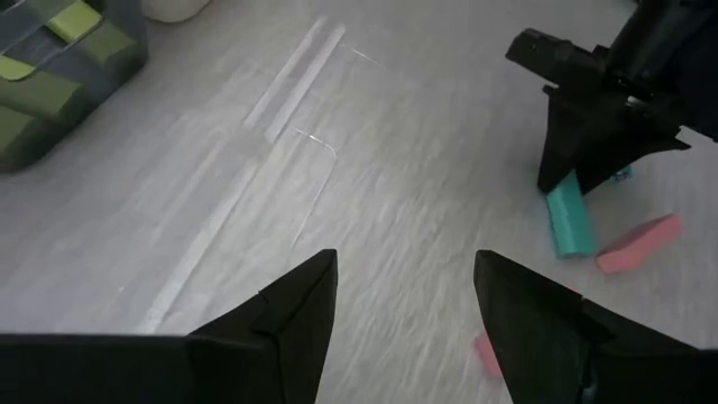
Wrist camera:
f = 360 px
**Question:** depth of pixel (576, 222)
No need to be exact.
**Answer:** The photo places pixel (576, 222) at a depth of 0.27 meters.

**Question:** Which is nearest the camera out of pixel (68, 170) and pixel (259, 328)?
**Answer:** Weighing pixel (68, 170) against pixel (259, 328) for camera distance, the nearer is pixel (259, 328).

**Question:** For pixel (34, 181) and pixel (255, 94), whose distance to the camera is larger?
**Answer:** Between pixel (34, 181) and pixel (255, 94), the greater distance from the camera belongs to pixel (255, 94).

**Question:** Which is at a greater distance from the camera, pixel (347, 176) or pixel (224, 217)?
**Answer:** Between pixel (347, 176) and pixel (224, 217), the more distant from the lens is pixel (347, 176).

